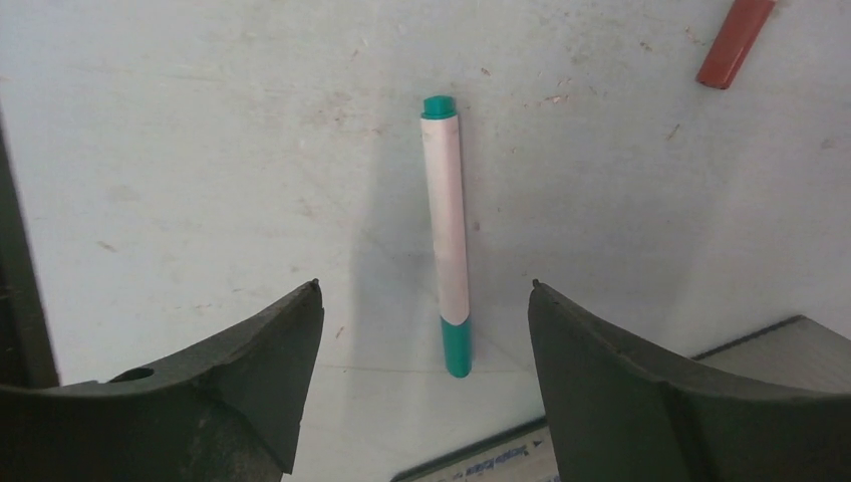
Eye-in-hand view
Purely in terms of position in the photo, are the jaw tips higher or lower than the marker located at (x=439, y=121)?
Lower.
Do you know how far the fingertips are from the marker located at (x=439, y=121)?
Approximately 6.0 centimeters.
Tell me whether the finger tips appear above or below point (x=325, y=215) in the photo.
Below.
